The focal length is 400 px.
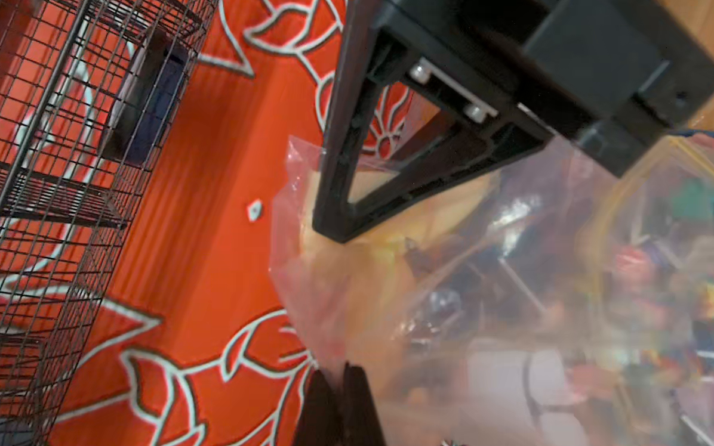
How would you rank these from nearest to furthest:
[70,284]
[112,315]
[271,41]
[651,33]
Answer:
[651,33]
[70,284]
[112,315]
[271,41]

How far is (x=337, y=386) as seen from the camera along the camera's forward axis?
0.091 meters

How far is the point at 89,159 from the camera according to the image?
12.04 inches

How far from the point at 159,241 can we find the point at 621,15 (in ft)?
1.217

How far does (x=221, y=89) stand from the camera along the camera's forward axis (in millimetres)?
364

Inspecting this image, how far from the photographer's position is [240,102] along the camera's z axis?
1.238ft

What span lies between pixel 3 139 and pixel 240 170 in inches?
7.35

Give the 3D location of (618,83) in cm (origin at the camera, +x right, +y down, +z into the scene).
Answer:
(5.5, -2.8, 8.5)

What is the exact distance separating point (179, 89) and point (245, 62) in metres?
0.170

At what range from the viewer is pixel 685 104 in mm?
90

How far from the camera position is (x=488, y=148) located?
4.77 inches

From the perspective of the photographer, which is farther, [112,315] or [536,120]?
[112,315]

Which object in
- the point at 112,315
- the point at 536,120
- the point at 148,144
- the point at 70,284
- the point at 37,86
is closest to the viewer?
the point at 536,120

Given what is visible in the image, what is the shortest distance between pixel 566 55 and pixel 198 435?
18.07 inches

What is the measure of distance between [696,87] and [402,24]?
0.065 m

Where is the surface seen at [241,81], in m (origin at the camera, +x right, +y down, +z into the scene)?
(-0.114, -0.131, 0.373)

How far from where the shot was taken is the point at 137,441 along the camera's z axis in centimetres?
38.9

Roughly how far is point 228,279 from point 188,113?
160mm

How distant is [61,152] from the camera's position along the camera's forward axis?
29.4cm

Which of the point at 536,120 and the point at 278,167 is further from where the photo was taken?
the point at 278,167

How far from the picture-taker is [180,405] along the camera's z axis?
407 millimetres

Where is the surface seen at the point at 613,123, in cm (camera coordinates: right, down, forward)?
(5.9, -2.2, 9.4)

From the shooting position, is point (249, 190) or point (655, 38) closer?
point (655, 38)
